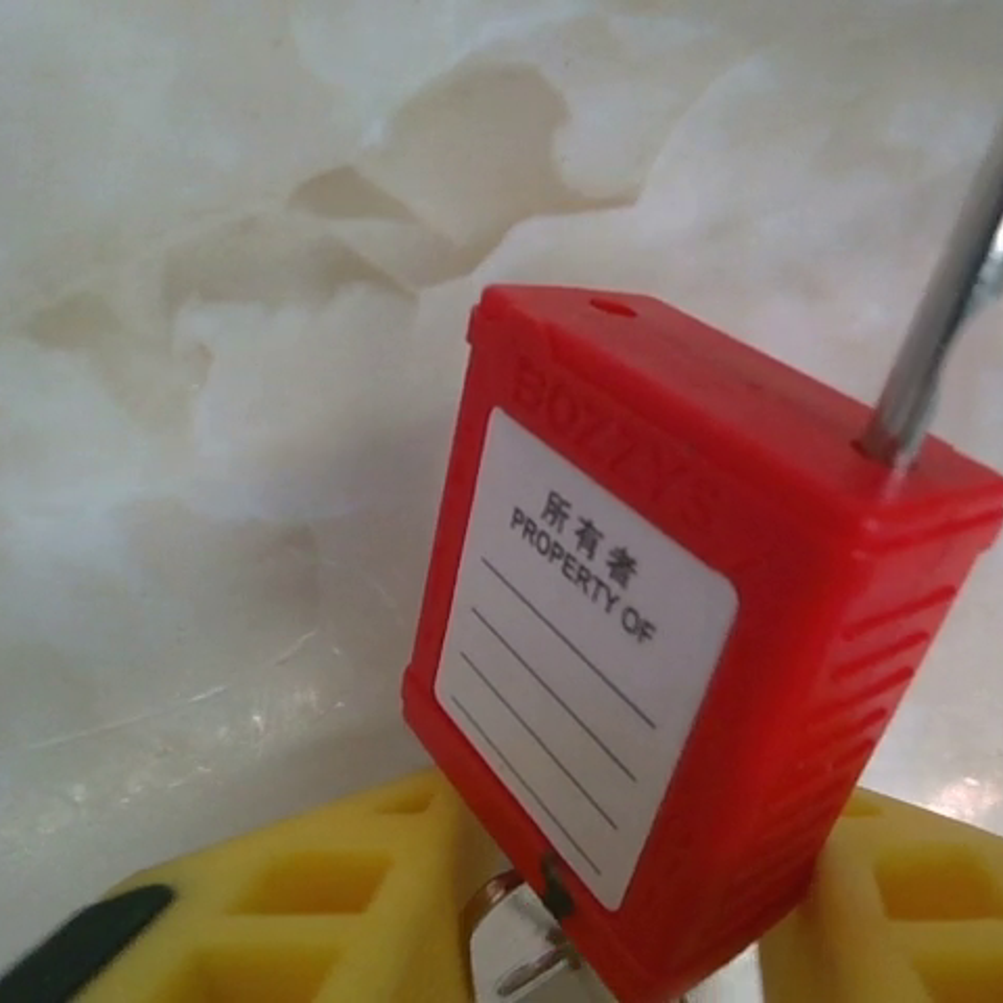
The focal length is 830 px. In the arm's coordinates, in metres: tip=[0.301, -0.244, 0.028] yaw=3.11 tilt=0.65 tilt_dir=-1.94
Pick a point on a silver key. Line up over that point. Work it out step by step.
Silver key: at (521, 951)
Going straight down, the gripper lands at: (622, 808)
Error right in the image: about -0.009 m
Error up in the image: about -0.020 m
Image right, in the arm's axes = (cos(yaw), sin(yaw)) = (cos(3.11), sin(3.11)) = (-1.000, 0.032)
Image up, in the arm's axes = (-sin(yaw), cos(yaw)) = (-0.032, -1.000)
Move = error right * image right + error up * image up = -0.009 * (-1.000, 0.032) + (-0.020) * (-0.032, -1.000) = (0.010, 0.020) m
Goal = tip + move = (0.301, -0.244) + (0.010, 0.020) = (0.311, -0.224) m
Distance to move = sqrt(0.010^2 + 0.020^2) = 0.022 m
Lined up before the move (within 0.02 m)? 0.022 >= 0.02, so no
